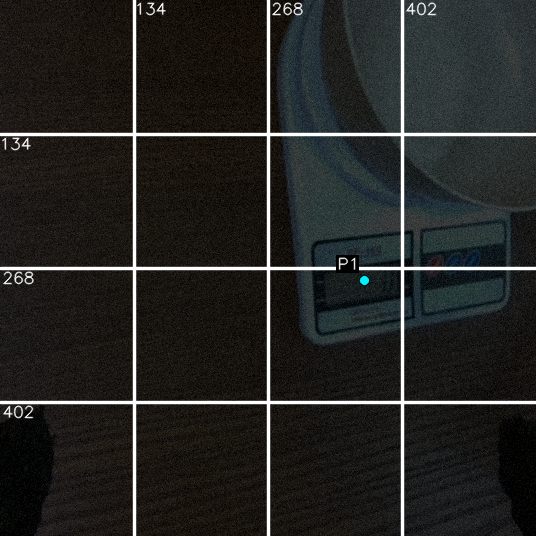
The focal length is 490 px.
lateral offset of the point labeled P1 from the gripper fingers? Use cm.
4.5 to the right
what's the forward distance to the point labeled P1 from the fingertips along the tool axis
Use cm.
18.2
